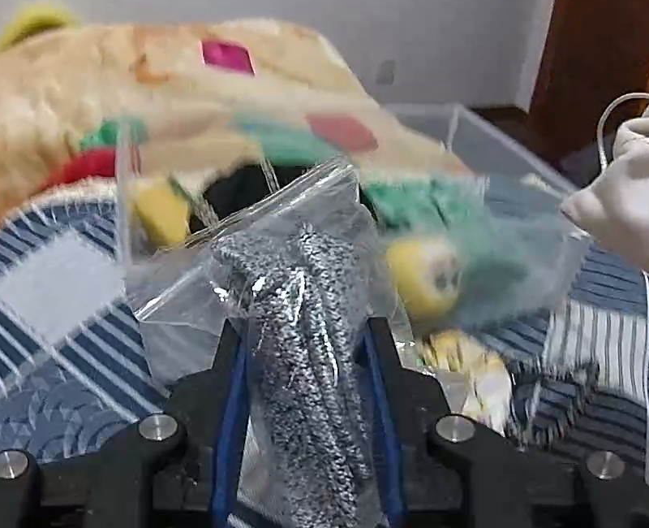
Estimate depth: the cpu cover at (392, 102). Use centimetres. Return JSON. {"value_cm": null}
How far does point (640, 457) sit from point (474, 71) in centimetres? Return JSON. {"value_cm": 218.5}
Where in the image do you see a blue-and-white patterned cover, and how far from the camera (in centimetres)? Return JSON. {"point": [49, 334], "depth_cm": 22.8}
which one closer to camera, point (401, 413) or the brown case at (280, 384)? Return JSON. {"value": null}
